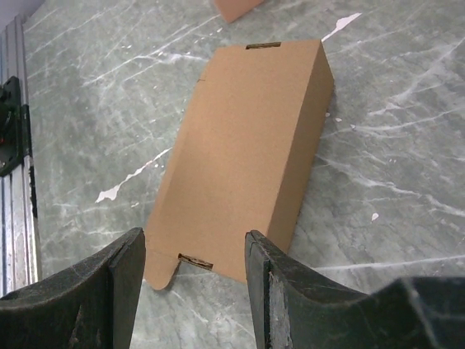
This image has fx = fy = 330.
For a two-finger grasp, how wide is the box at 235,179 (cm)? 11.1
